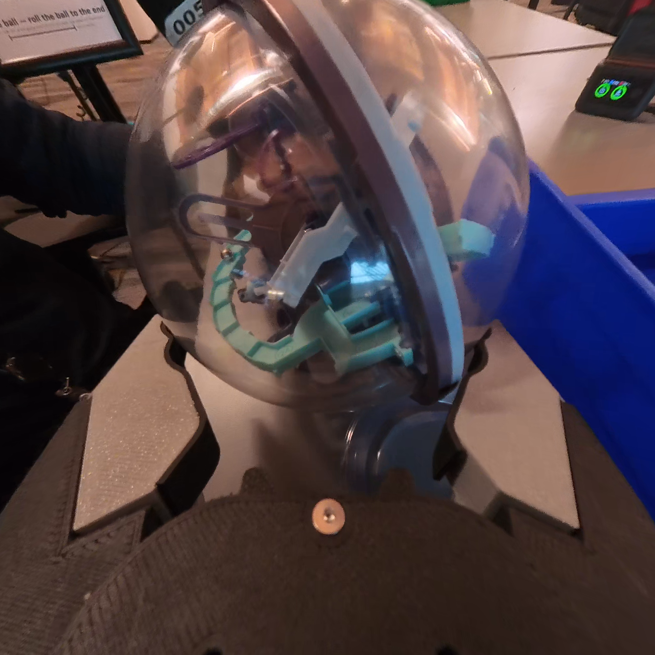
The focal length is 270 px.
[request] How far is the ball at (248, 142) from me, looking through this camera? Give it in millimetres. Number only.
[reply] 65
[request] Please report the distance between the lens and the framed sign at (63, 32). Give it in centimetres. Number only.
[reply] 48.9
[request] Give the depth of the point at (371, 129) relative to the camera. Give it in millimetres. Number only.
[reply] 52
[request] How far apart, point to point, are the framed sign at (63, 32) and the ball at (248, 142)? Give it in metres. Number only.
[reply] 0.783
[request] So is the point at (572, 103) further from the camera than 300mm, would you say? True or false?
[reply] True
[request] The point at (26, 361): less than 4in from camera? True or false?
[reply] False
